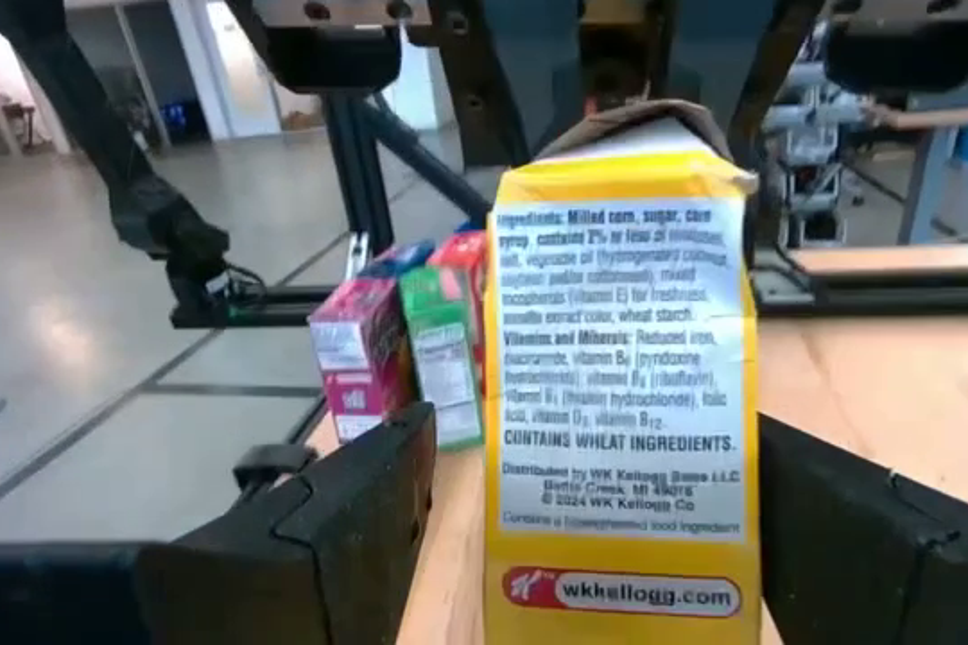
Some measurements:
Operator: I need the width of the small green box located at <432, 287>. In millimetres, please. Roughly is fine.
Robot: 40
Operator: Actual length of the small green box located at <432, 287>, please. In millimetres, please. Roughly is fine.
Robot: 135
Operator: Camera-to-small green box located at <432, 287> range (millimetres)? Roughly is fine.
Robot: 413
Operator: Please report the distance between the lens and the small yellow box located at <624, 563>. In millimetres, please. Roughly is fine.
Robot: 84
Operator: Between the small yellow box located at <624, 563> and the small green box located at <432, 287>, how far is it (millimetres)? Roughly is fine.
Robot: 342
